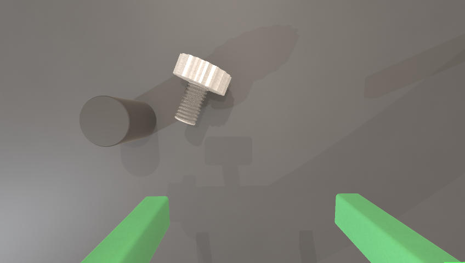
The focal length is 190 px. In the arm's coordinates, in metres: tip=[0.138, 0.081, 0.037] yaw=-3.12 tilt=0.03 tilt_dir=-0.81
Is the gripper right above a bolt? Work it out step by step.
Bolt: pixel (200, 76)
Spot straight below the gripper: (244, 165)
Error right in the image ≈ -0.035 m
Error up in the image ≈ 0.082 m
Image right, in the arm's axes = (cos(yaw), sin(yaw)) = (cos(-3.12), sin(-3.12)) = (-1.000, -0.022)
Image up, in the arm's axes = (-sin(yaw), cos(yaw)) = (0.022, -1.000)
Move = error right * image right + error up * image up = -0.035 * (-1.000, -0.022) + 0.082 * (0.022, -1.000) = (0.037, -0.081) m
Goal = tip + move = (0.138, 0.081) + (0.037, -0.081) = (0.175, 0.000) m
Distance to move = sqrt(0.037^2 + (-0.081)^2) = 0.089 m
Lined up (within 0.02 m)? 0.089 >= 0.02, so no
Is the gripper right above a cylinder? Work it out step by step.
Cylinder: pixel (115, 120)
Spot straight below the gripper: (244, 165)
Error right in the image ≈ -0.102 m
Error up in the image ≈ 0.049 m
Image right, in the arm's axes = (cos(yaw), sin(yaw)) = (cos(-3.12), sin(-3.12)) = (-1.000, -0.022)
Image up, in the arm's axes = (-sin(yaw), cos(yaw)) = (0.022, -1.000)
Move = error right * image right + error up * image up = -0.102 * (-1.000, -0.022) + 0.049 * (0.022, -1.000) = (0.103, -0.047) m
Goal = tip + move = (0.138, 0.081) + (0.103, -0.047) = (0.241, 0.034) m
Distance to move = sqrt(0.103^2 + (-0.047)^2) = 0.113 m
Lined up (within 0.02 m)? 0.113 >= 0.02, so no
